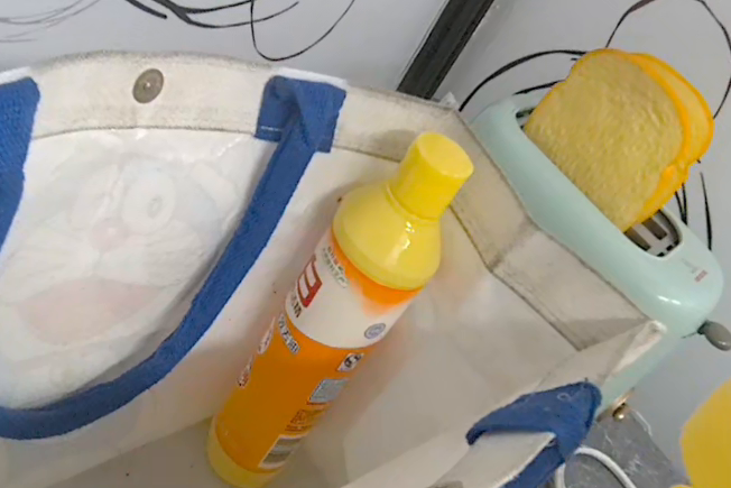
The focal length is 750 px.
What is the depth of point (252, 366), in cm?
41.7
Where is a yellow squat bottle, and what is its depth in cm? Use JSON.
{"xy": [375, 259], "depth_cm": 33.4}
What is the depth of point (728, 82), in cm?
64.8
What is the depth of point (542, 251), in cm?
32.9
